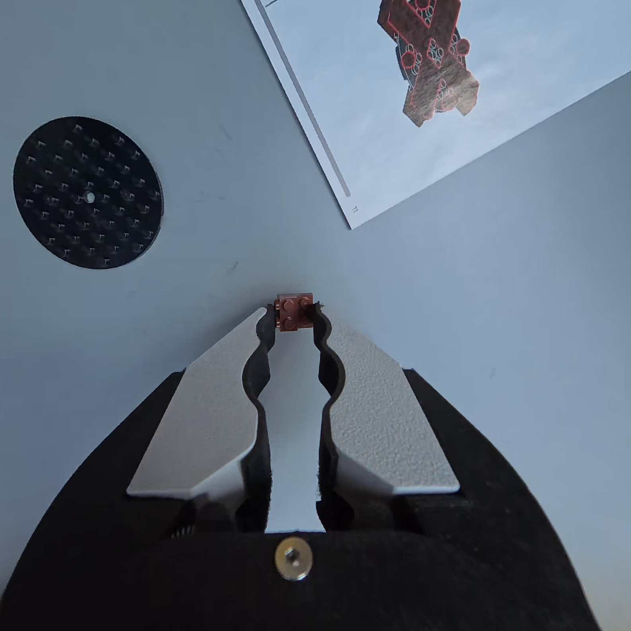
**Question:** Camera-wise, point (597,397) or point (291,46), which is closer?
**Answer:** point (291,46)

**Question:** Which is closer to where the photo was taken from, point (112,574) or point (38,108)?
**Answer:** point (112,574)

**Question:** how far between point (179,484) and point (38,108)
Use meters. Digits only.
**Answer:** 0.172

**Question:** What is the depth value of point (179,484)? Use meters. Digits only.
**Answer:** 0.061

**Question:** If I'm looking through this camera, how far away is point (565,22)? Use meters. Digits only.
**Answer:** 0.155

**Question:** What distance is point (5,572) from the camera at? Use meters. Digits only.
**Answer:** 0.176

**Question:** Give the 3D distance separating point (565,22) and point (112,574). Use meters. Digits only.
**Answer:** 0.243

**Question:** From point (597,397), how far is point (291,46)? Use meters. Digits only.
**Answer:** 0.247

